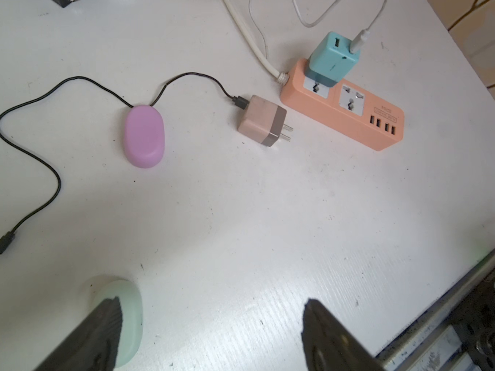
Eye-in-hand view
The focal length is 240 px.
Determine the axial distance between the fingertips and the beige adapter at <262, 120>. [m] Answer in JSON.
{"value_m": 0.207}

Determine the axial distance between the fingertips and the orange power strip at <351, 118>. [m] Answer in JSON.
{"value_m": 0.230}

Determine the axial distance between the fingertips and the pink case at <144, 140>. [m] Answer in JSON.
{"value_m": 0.162}

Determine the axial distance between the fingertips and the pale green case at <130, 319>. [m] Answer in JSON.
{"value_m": 0.076}

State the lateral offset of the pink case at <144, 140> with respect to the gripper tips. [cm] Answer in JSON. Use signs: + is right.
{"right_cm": -6.5}

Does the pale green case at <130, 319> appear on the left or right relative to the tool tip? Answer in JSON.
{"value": "left"}

